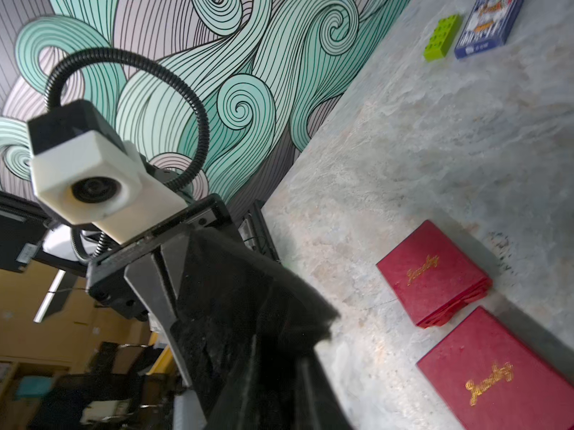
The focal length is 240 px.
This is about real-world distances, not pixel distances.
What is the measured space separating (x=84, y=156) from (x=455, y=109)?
0.454 m

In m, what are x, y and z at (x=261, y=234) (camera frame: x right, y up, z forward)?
(-0.068, -0.048, 0.635)

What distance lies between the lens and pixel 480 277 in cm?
24.8

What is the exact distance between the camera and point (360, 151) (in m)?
0.492

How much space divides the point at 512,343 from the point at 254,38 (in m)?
0.644

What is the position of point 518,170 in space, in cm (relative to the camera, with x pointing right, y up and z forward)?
(26.1, 4.8, 28.9)

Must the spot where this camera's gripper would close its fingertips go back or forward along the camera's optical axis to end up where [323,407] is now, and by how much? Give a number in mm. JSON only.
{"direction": "back", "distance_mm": 32}

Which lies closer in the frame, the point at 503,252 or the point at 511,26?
the point at 503,252

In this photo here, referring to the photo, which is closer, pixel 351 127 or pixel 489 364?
pixel 489 364

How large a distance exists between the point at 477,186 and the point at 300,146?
1.555ft

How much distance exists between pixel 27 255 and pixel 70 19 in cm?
57.6

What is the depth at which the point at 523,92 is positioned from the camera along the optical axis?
0.317 meters

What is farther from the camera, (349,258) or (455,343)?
(349,258)

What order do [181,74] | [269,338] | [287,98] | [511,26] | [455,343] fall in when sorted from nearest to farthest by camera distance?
1. [269,338]
2. [455,343]
3. [511,26]
4. [181,74]
5. [287,98]

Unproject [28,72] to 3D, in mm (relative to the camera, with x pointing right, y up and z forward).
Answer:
(-516, 266, 450)

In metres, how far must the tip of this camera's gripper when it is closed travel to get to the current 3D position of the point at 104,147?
0.115

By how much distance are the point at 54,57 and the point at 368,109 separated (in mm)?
648

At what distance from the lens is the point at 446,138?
368 mm

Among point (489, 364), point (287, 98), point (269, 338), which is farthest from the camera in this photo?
point (287, 98)

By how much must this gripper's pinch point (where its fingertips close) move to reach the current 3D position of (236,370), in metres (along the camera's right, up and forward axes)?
(-0.011, 0.005, -0.021)

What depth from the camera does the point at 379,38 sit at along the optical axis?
644mm

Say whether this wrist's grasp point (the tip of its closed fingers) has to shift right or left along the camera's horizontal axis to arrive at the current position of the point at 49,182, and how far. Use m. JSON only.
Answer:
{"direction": "left", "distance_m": 0.097}

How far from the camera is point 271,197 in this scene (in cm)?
69.2

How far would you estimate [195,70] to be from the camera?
21.22 inches

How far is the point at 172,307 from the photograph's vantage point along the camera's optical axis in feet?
0.442

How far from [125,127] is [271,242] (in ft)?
1.409

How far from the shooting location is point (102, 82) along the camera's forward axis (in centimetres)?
48.9
